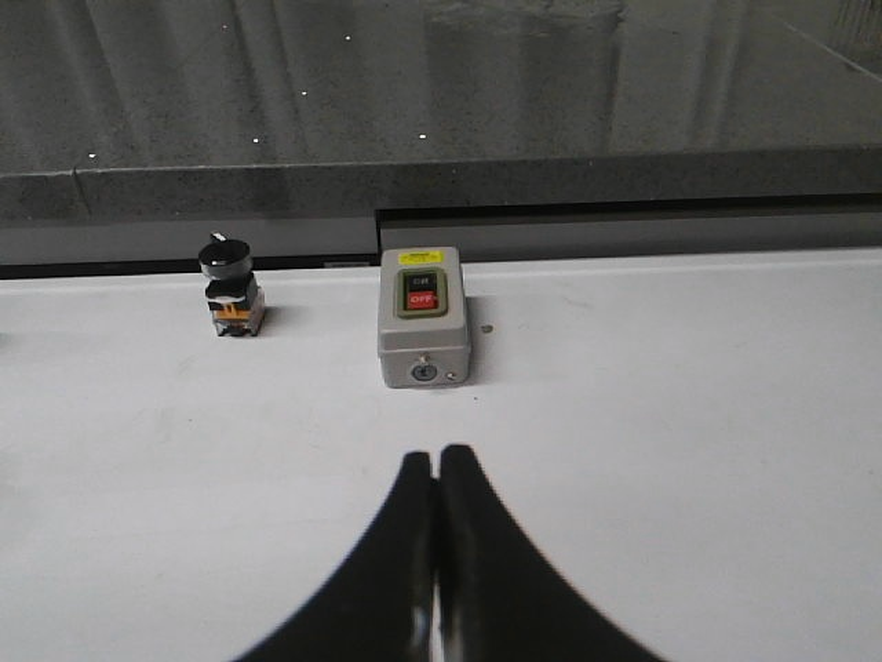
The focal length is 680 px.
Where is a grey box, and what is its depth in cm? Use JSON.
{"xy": [423, 345], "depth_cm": 42.4}
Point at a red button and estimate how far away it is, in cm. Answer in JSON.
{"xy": [418, 299], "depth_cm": 43.8}
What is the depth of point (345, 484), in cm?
38.6
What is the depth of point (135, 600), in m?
0.333
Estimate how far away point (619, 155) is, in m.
0.505
